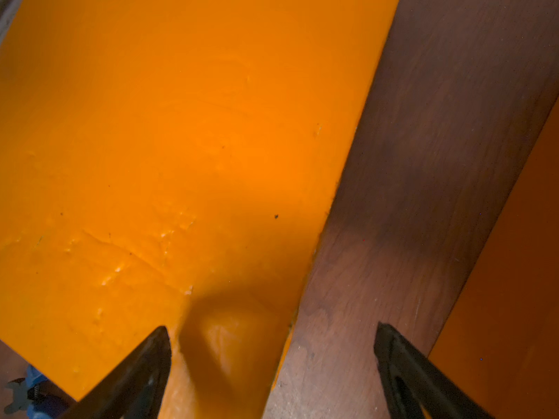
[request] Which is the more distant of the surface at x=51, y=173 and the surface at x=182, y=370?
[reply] The surface at x=51, y=173
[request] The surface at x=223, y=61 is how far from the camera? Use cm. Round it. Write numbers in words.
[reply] Eleven centimetres
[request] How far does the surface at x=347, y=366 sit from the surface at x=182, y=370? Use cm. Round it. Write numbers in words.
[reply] Fourteen centimetres
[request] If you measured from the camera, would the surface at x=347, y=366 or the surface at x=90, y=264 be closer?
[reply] The surface at x=90, y=264
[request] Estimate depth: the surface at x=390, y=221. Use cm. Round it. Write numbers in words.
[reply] Twenty centimetres
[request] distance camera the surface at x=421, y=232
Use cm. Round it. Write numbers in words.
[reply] Twenty centimetres
